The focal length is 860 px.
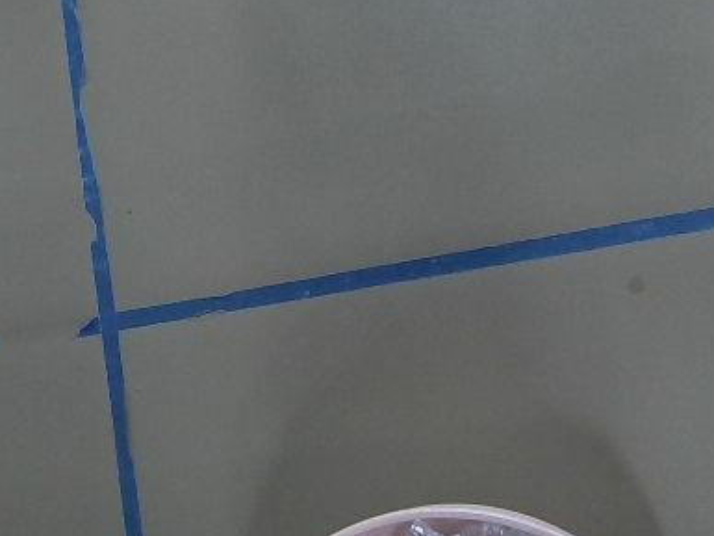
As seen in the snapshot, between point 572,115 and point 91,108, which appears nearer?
point 572,115

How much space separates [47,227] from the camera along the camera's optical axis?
483 millimetres

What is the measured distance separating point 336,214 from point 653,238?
157 millimetres

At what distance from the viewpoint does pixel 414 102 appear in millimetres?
434

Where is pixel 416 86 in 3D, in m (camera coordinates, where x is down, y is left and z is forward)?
(-0.093, -0.030, 0.434)

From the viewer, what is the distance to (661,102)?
15.97 inches

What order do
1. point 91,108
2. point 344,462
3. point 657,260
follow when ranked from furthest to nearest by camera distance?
point 91,108 → point 344,462 → point 657,260

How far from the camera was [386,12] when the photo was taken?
0.438m

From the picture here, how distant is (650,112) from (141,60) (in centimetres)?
27.0

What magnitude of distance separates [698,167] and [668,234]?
0.034 metres

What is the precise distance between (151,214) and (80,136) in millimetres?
62

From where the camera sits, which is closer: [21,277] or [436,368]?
[436,368]

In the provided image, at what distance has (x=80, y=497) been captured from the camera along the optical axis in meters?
0.475

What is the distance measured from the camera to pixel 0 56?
19.35 inches

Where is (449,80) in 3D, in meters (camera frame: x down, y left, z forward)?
(-0.095, -0.047, 0.430)

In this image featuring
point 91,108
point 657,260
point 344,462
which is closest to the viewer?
point 657,260

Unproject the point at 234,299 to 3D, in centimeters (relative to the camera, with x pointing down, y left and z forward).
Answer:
(1.6, 6.5, 45.6)

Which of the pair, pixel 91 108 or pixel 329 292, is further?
pixel 91 108

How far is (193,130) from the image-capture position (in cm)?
46.3

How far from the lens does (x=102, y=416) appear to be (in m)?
0.473

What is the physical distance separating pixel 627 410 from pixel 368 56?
0.715ft

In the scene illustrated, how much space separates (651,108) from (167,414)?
0.293 m

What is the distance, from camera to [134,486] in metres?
0.468
